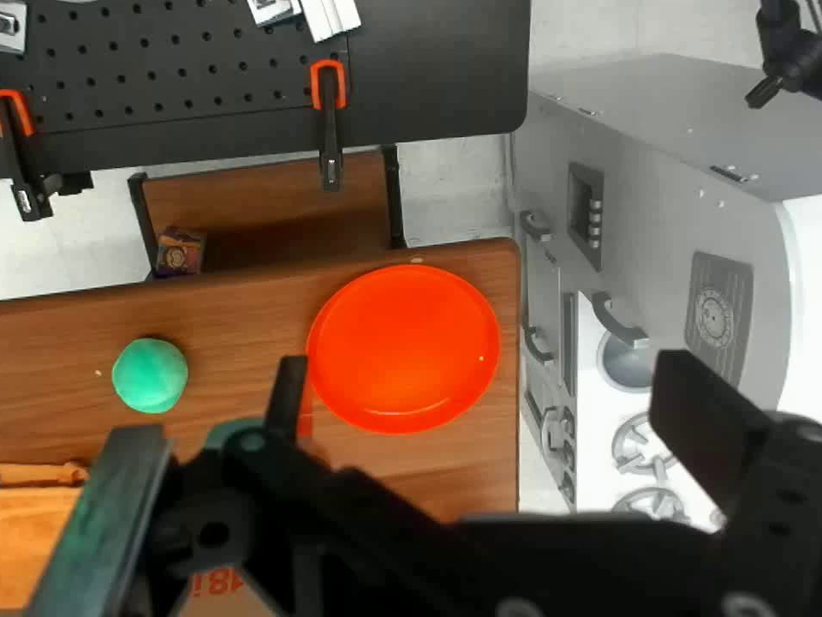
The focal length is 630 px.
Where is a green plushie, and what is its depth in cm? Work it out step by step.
Pixel: (152, 367)
Opposite edges: (133, 408), (166, 342)
Apparent size = sqrt((166 - 133)^2 + (408 - 342)^2) = 74 px
Real size ≈ 6.3 cm
Depth = focal length * real size / apparent size = 630 * 6.3 / 74 = 53.6 cm
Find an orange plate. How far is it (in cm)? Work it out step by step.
Pixel: (403, 344)
Opposite edges: (307, 349), (499, 349)
Apparent size = 499 - 307 = 192 px
Real size ≈ 18.3 cm
Depth = focal length * real size / apparent size = 630 * 18.3 / 192 = 60.0 cm
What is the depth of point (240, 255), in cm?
130.1
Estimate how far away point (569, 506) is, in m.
1.156
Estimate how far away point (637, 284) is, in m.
0.720
